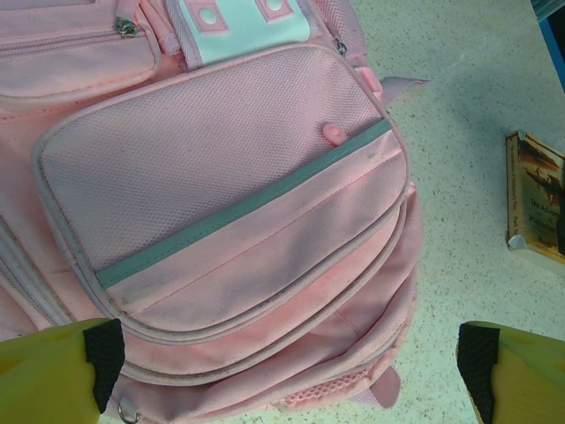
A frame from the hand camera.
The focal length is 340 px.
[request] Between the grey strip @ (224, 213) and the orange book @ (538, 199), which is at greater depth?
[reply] orange book
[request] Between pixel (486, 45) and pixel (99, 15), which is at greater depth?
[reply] pixel (486, 45)
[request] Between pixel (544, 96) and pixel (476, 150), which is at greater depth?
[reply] pixel (544, 96)
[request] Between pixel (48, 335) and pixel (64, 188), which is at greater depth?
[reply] pixel (64, 188)
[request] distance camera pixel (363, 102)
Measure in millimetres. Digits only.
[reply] 264
